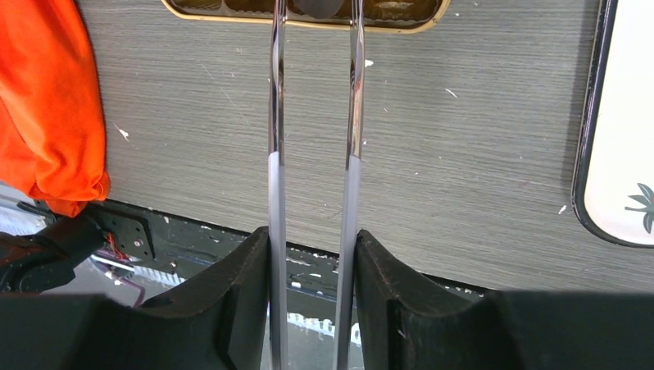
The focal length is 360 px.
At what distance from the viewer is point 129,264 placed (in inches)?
20.05

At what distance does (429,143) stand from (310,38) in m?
0.122

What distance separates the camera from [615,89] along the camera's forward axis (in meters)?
0.218

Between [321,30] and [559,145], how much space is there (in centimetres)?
18.8

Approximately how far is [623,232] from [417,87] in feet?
0.578

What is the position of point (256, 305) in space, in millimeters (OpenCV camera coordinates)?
(-21, 35, 101)

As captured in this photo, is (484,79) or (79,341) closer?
(79,341)

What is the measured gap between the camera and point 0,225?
58.1 cm

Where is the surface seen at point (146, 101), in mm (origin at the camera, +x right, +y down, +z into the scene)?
(-181, -84, 350)

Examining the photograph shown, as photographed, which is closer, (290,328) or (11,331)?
(11,331)

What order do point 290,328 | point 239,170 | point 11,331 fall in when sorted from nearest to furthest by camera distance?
point 11,331
point 239,170
point 290,328

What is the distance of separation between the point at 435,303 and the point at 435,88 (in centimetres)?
21.5

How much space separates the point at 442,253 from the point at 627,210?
137 mm

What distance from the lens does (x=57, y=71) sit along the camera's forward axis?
1.037 feet

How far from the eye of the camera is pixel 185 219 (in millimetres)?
422

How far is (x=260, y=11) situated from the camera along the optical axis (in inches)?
8.30

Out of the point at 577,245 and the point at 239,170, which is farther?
the point at 239,170

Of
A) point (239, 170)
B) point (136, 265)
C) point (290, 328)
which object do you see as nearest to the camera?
point (239, 170)

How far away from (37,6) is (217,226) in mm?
258

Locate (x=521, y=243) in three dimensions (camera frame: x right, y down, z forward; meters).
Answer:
(0.161, 0.048, 0.296)

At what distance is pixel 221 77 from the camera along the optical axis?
309mm

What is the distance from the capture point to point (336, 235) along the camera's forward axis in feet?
1.170

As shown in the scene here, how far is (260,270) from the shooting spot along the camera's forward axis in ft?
0.359
